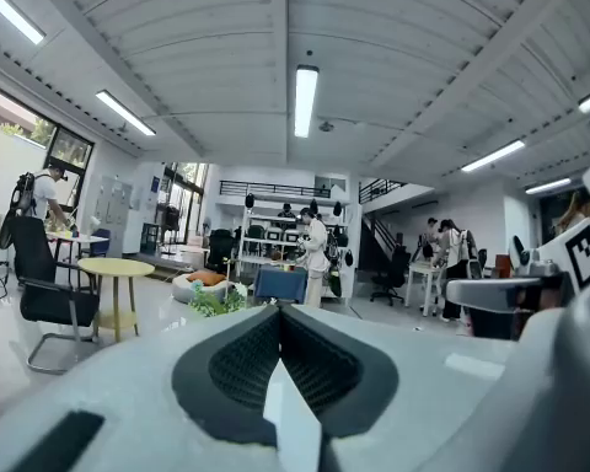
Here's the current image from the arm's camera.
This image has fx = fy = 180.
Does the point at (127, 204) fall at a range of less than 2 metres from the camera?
Nope
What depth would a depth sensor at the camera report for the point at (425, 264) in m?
3.03 metres
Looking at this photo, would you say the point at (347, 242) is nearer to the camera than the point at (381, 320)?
Nope
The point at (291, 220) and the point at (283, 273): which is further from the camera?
The point at (291, 220)
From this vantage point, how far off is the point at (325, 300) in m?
3.42 metres
